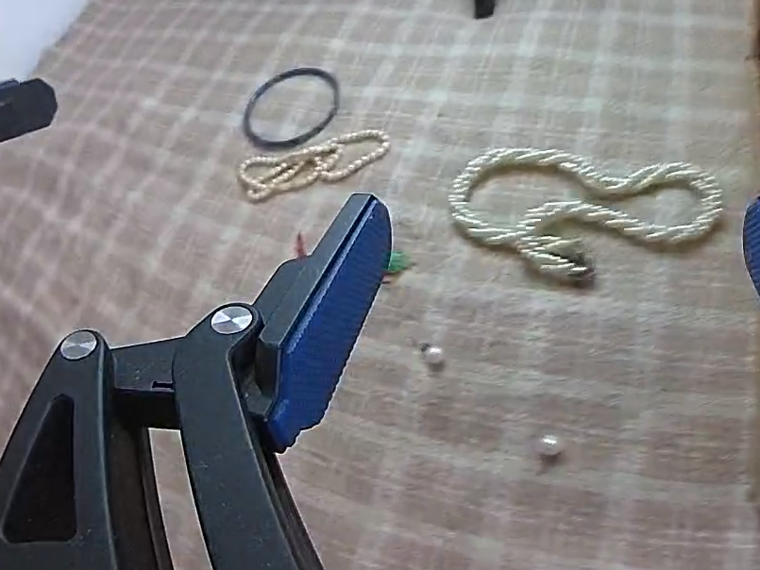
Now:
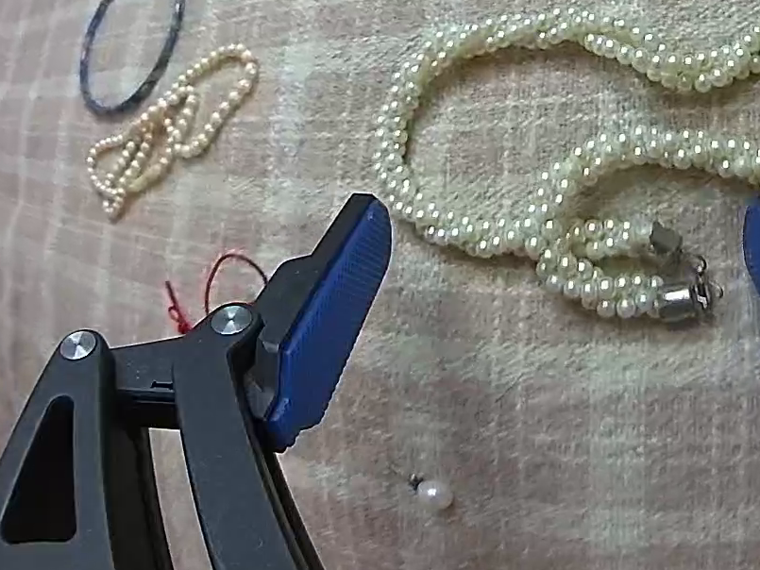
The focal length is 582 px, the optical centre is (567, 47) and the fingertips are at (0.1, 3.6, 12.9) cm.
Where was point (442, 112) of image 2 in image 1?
[487, 185]
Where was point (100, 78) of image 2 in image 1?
[261, 123]
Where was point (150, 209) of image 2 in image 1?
[289, 201]
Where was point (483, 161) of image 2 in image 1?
[503, 207]
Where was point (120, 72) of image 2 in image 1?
[280, 124]
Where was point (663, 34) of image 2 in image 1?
[597, 170]
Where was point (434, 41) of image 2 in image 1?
[491, 154]
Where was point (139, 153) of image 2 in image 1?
[289, 170]
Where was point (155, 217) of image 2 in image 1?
[292, 206]
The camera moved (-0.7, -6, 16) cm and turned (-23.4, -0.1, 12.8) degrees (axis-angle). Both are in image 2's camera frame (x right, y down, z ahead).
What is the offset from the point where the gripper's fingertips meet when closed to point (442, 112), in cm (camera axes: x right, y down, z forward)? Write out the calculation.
In image 1: (487, 185)
Lens distortion: small
Without the rotation = (487, 185) rotated by (23.4, 0.1, -12.8) degrees = (495, -40)
Parallax in y = -40 - 112 = -152 px
Pixels from centre = -40 - 47 = -87 px
Depth = (focal length * move down - pixels from centre * move ahead) / parallax = (582 * (-6) - (-87) * 16) / (-152) = (-3492 - (-1392)) / (-152) = -2100 / (-152) = 13.8 cm
Right of the camera = (x - centre x) * depth / focal length = (442 - 567) * 13.8 / 582 = -3.0 cm
Down from the camera = (y - centre y) * depth / focal length = (112 - 47) * 13.8 / 582 = 1.5 cm
From the fingertips = (right, down, depth) - fingertips = (-3.0, 1.5, 13.8) - (0.1, 3.6, 12.9) = (-3.1, -2.1, 0.9) cm
Between the fingers? maybe
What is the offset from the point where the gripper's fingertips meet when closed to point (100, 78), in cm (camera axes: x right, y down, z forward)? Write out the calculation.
In image 1: (261, 123)
Lens distortion: too large to triangulate
Depth by eye ≈ 18.3 cm
Right of the camera ≈ -19.3 cm
Down from the camera ≈ 1.3 cm
From the fingertips = (right, down, depth) - fingertips = (-19.3, 1.3, 18.3) - (0.1, 3.6, 12.9) = (-19.4, -2.3, 5.4) cm
Between the fingers? no
